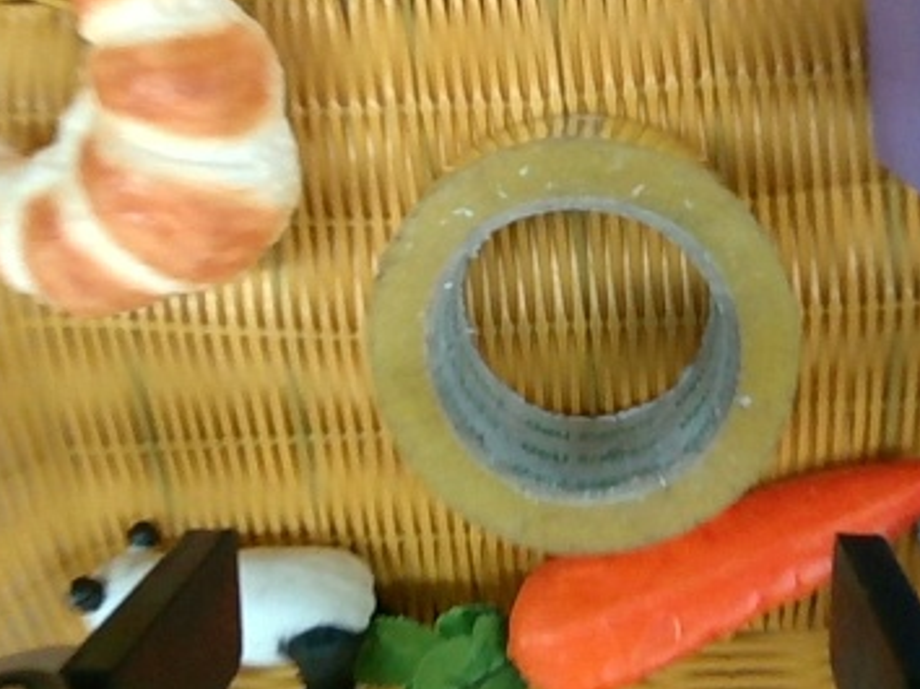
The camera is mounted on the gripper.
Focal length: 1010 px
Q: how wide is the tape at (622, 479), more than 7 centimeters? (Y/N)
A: Y
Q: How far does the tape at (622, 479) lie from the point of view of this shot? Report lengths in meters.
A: around 0.274 meters
